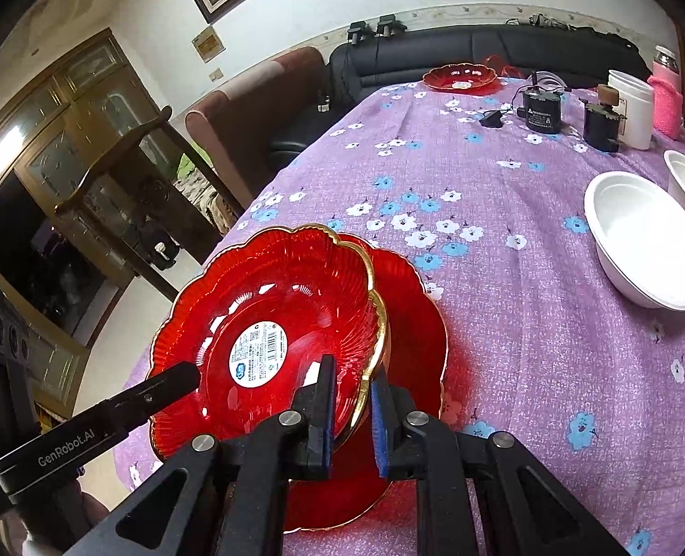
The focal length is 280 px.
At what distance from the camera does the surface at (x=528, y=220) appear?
Around 20.6 cm.
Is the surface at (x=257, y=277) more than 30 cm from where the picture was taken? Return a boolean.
False
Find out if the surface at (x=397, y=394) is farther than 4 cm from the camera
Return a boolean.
True
